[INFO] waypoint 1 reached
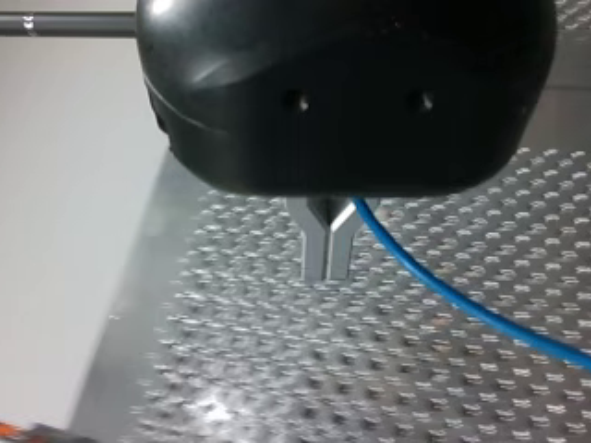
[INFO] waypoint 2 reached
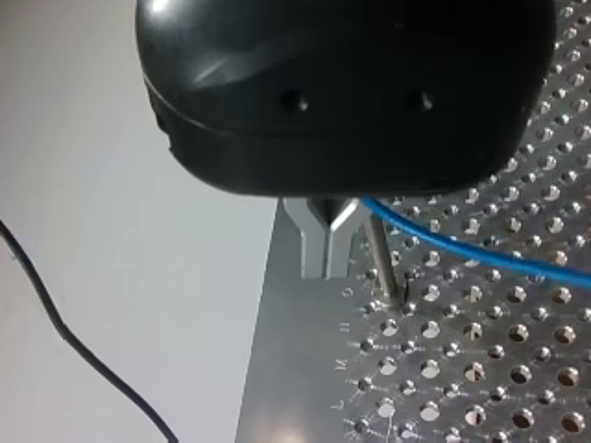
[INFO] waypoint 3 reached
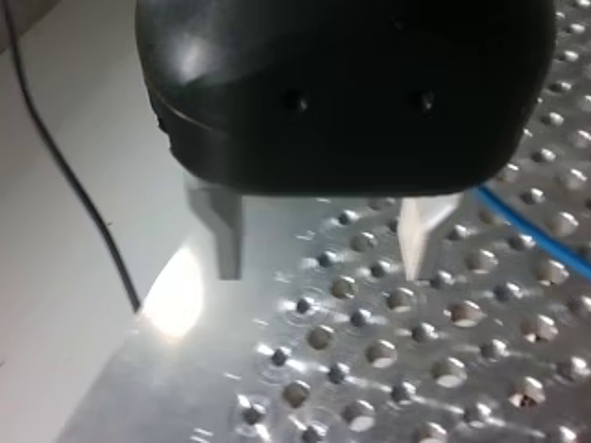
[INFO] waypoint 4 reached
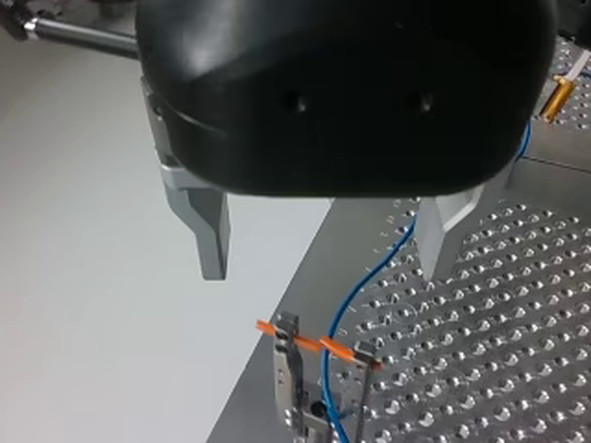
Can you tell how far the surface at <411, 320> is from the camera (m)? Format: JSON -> {"answer_m": 0.377}
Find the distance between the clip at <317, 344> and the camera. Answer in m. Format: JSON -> {"answer_m": 0.175}
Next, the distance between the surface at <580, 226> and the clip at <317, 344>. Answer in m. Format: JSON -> {"answer_m": 0.348}
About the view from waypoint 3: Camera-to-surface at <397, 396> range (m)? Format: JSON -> {"answer_m": 0.161}
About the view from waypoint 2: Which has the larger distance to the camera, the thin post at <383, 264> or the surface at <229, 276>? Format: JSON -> {"answer": "surface at <229, 276>"}
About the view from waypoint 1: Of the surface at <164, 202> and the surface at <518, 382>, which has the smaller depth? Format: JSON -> {"answer": "surface at <518, 382>"}
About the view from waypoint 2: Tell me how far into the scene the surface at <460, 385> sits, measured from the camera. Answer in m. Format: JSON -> {"answer_m": 0.262}
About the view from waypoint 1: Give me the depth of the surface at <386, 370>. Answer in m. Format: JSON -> {"answer_m": 0.380}
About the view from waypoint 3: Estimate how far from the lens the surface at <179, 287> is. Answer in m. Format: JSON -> {"answer_m": 0.211}
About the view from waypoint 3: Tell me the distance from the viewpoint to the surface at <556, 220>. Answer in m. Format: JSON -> {"answer_m": 0.183}
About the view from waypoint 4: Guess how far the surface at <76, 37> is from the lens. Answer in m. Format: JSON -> {"answer_m": 0.763}
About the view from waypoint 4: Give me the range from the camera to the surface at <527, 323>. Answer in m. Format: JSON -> {"answer_m": 0.376}
